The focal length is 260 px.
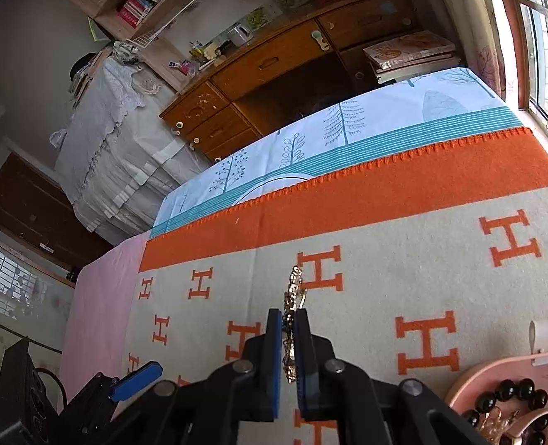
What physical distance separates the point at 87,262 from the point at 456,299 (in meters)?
3.547

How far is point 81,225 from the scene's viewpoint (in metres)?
2.592

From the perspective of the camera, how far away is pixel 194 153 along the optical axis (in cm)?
134.7

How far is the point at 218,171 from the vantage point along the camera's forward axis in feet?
1.520

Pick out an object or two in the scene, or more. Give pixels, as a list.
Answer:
- black bead bracelet [510,395]

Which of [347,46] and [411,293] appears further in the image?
[347,46]

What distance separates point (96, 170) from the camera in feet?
4.533

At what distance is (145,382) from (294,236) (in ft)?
0.692

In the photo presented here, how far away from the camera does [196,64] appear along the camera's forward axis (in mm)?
1198

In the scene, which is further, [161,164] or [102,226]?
[102,226]

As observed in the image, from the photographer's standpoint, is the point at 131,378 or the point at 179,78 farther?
the point at 179,78

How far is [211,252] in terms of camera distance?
1.120 ft

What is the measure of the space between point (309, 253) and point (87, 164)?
1836 mm

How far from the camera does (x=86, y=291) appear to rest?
3.931ft

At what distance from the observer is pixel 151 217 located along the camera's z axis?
62.51 inches

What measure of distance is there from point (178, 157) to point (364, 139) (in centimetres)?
120.4

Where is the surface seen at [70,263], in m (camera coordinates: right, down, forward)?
(-2.563, 0.419, 2.394)

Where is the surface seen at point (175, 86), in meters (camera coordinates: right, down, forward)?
(-0.554, -0.781, 1.209)
